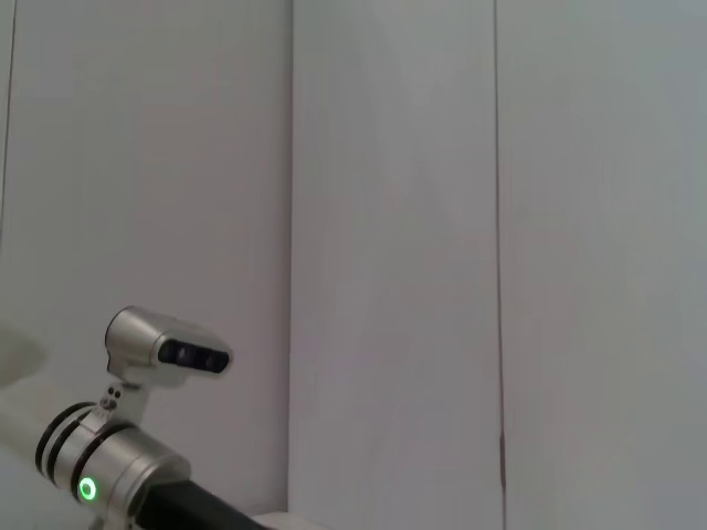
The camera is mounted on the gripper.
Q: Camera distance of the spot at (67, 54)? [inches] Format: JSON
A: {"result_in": 30.8}
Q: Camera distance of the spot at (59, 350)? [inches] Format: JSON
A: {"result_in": 29.7}
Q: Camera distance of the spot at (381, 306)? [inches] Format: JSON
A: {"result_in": 31.0}
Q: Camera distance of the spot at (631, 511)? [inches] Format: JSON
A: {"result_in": 21.1}
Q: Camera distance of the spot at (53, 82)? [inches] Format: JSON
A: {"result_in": 30.4}
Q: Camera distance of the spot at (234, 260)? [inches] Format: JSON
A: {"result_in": 34.9}
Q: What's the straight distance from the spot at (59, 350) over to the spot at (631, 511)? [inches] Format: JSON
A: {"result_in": 23.7}
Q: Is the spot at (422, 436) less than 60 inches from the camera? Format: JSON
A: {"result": true}
